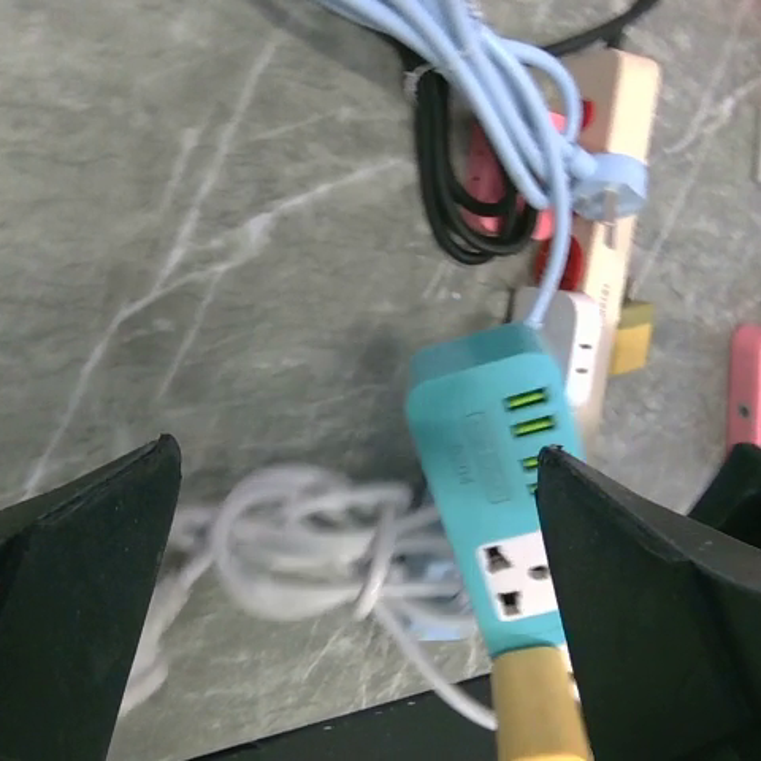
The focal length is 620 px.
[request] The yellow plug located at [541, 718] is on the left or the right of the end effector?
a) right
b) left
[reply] a) right
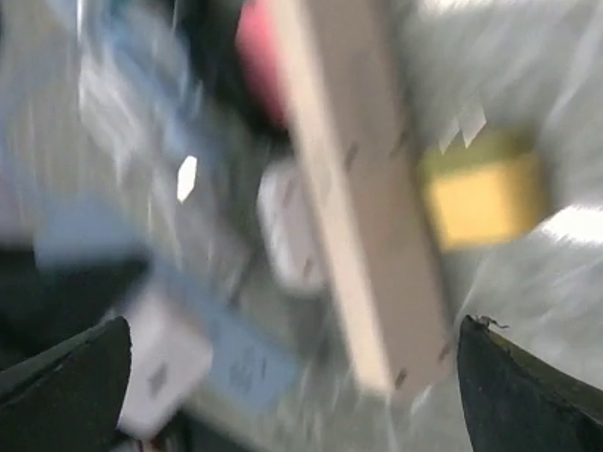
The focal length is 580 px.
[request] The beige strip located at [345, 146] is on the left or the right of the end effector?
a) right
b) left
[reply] a) right
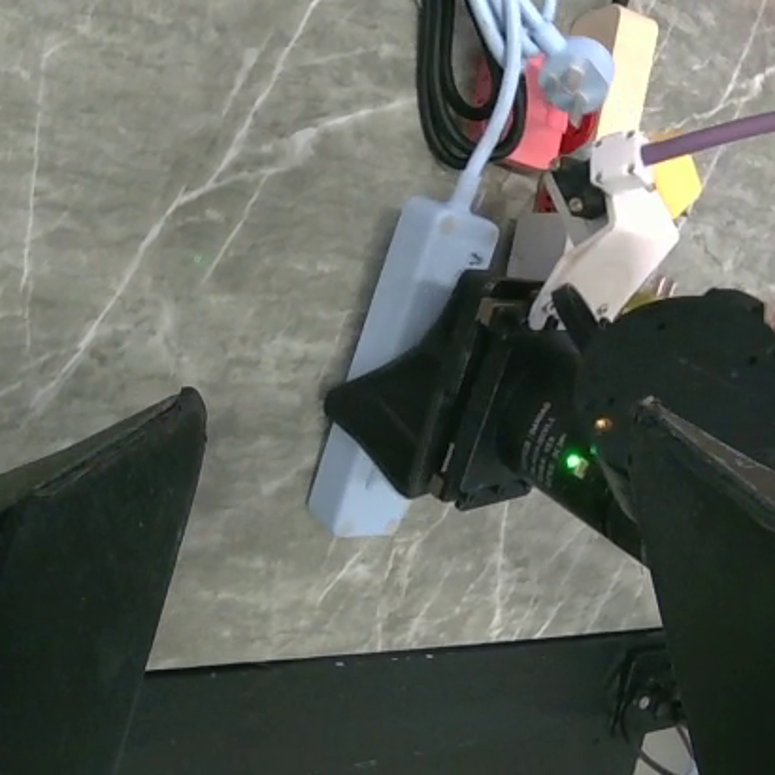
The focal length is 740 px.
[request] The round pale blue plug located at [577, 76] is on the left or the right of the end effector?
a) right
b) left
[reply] a) right
